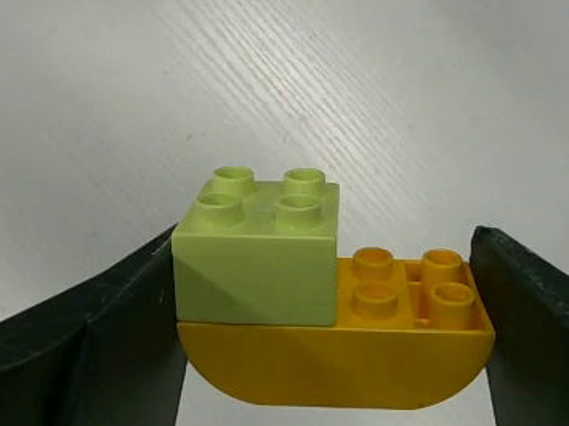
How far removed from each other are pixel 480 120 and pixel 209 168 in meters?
0.147

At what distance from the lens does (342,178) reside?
32.9 cm

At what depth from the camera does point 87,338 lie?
8.8 cm

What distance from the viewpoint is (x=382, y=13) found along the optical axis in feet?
1.142

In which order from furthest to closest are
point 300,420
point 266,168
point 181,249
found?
point 266,168 > point 300,420 > point 181,249

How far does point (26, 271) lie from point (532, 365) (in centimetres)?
27.6

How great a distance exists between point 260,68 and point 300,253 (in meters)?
0.238

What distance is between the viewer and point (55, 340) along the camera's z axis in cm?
8.4

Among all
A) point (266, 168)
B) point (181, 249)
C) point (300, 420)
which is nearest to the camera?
point (181, 249)

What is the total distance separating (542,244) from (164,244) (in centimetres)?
24.8

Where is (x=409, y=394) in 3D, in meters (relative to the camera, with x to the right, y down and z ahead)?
(0.026, 0.037, 0.131)

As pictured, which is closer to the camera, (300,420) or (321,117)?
(300,420)

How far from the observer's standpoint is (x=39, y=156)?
0.333 m

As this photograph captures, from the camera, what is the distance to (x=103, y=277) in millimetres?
113

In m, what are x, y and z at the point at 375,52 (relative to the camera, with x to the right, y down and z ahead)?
(0.051, -0.090, 0.343)

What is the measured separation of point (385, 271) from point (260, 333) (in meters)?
0.031

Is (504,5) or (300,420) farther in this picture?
(504,5)

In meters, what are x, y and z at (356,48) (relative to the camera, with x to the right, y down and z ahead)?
(0.040, -0.091, 0.344)

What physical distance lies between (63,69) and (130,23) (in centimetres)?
4.4

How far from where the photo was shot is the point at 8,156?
1.094 feet

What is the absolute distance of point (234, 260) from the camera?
123 millimetres

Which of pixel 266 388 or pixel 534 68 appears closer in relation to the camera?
pixel 266 388

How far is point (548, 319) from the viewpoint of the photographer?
0.091 meters
